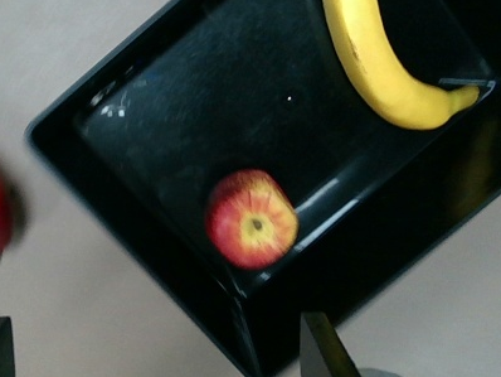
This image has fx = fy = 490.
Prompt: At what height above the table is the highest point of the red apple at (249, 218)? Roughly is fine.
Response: Its top is 64 millimetres up.

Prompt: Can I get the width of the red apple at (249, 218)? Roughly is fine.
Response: Roughly 70 millimetres.

